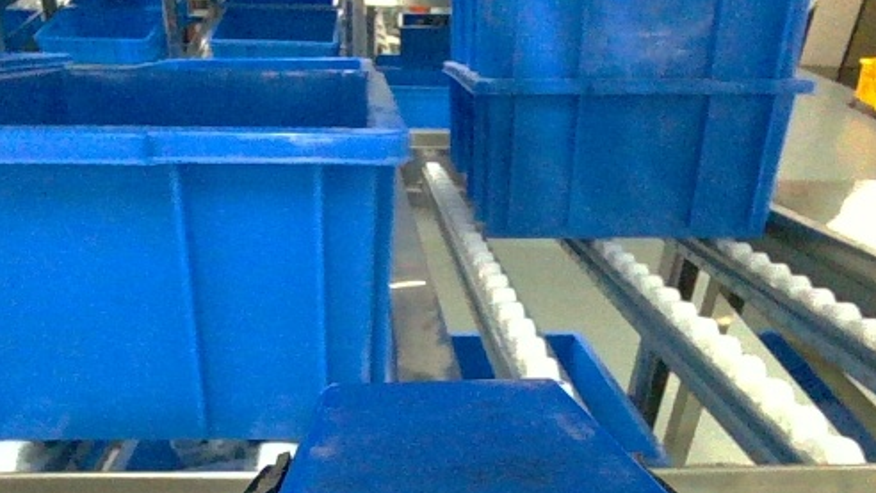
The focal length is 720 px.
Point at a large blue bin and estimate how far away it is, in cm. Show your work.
Position in the image: (565, 159)
Opposite edges: (620, 235), (628, 80)
Apparent span = √((628 - 620)² + (235 - 80)²) = 155 px
Physical span ≈ 16.8 cm
Depth = focal length · physical span / apparent span = 720 · 16.8 / 155 = 78.0 cm
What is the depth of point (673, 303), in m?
0.633
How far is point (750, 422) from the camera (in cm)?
47.7
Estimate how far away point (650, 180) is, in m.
0.792
